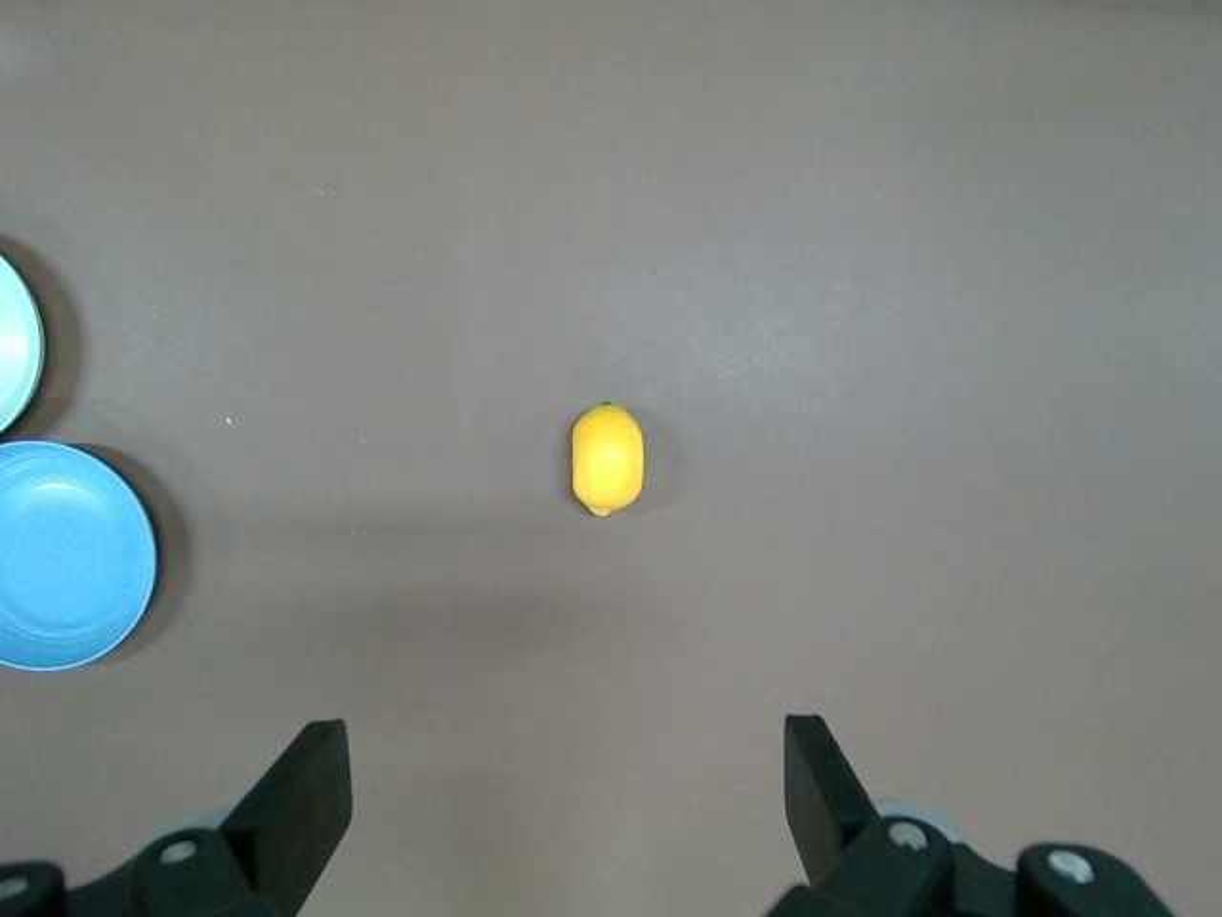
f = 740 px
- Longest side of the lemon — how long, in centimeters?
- 8.7 cm.
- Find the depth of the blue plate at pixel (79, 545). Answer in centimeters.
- 64.0 cm.
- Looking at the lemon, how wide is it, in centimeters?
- 5.4 cm.
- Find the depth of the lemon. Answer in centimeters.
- 57.2 cm.
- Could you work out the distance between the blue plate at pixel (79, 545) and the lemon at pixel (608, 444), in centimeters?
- 47.7 cm.
